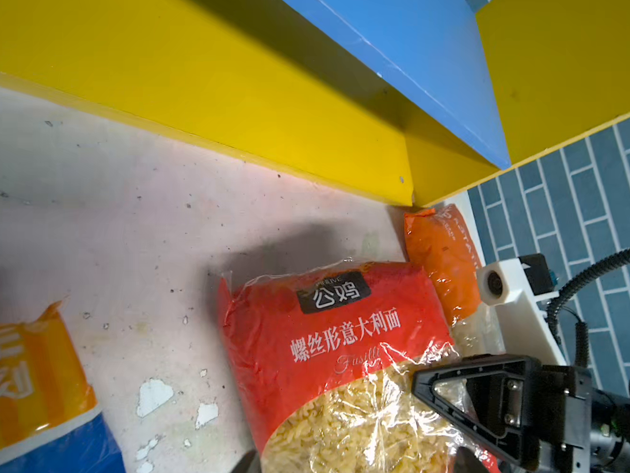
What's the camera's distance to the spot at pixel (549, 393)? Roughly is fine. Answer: About 17 centimetres
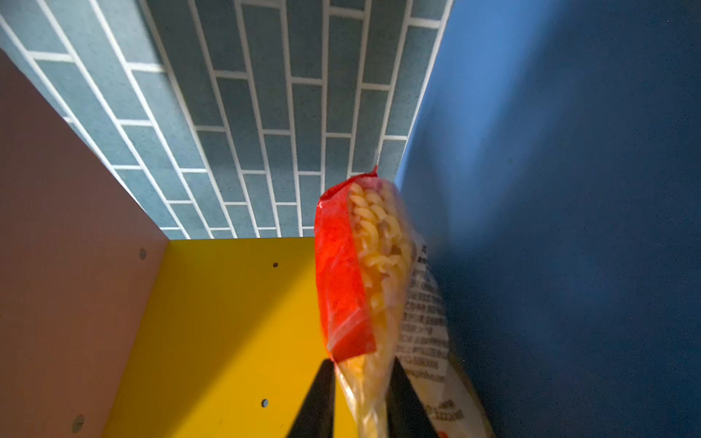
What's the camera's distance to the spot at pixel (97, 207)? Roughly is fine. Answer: About 20 centimetres
